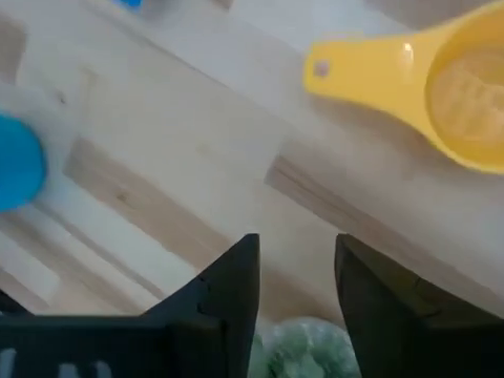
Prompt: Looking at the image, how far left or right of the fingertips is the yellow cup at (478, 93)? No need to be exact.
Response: 12 cm right

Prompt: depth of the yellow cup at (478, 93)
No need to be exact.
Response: 20 cm

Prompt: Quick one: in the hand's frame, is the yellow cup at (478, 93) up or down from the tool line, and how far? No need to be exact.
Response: 4 cm up

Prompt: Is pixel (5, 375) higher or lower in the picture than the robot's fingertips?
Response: lower

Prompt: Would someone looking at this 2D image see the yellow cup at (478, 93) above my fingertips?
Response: yes

